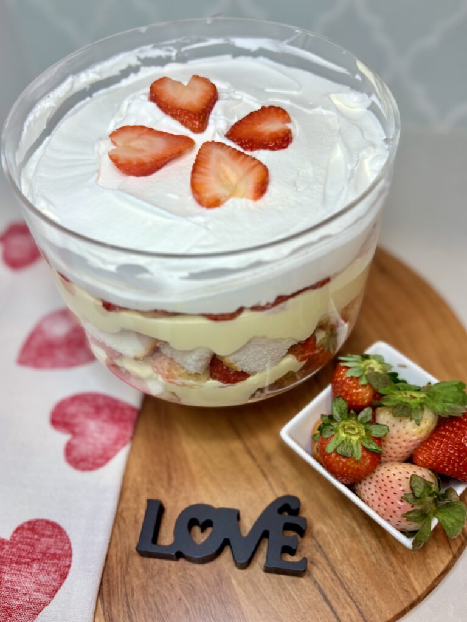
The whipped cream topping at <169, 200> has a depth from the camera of 553mm.
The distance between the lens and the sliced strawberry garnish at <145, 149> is 572mm.
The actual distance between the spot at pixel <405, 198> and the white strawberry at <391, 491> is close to 309mm.
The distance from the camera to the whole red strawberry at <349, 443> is 577mm.
